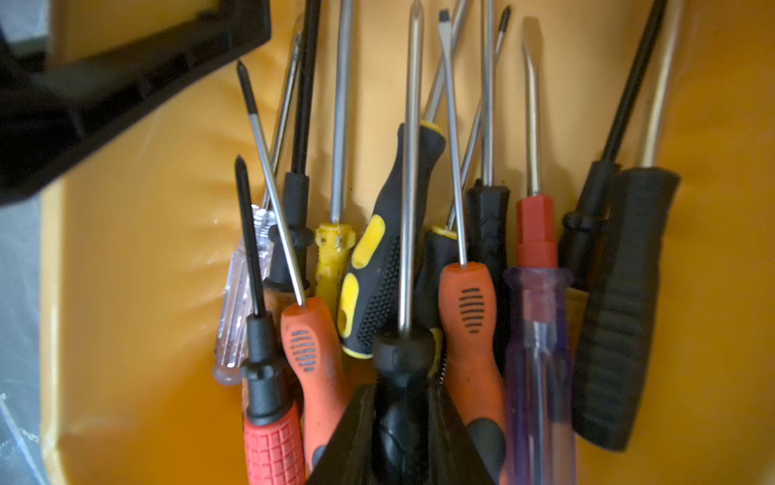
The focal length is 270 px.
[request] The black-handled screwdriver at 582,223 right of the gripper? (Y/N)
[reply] Y
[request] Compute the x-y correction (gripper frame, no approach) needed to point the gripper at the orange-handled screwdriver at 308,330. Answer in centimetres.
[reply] left by 3 cm; up by 2 cm
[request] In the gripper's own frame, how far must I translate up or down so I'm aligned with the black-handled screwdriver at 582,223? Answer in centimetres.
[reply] up by 5 cm
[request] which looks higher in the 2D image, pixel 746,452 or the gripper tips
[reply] the gripper tips
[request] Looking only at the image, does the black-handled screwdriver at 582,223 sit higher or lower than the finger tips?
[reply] higher
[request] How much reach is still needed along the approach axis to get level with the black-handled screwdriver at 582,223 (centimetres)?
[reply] 2 cm
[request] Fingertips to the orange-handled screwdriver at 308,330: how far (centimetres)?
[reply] 4 cm
